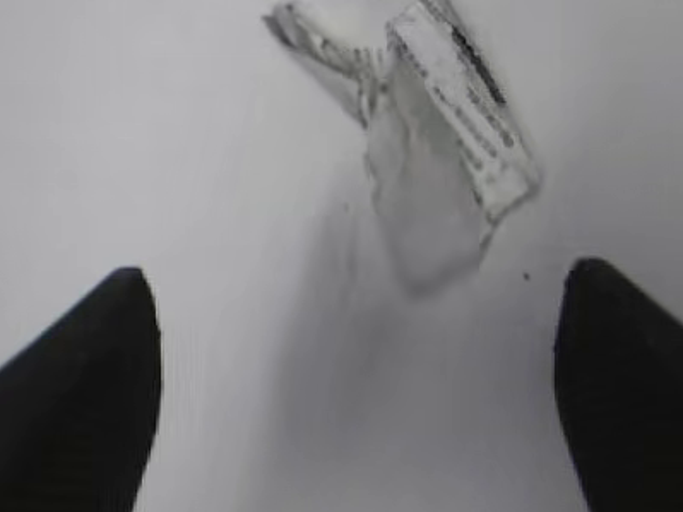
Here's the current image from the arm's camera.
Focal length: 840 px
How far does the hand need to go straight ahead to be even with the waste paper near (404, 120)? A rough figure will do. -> About 6 cm
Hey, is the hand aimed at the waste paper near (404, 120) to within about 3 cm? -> Yes
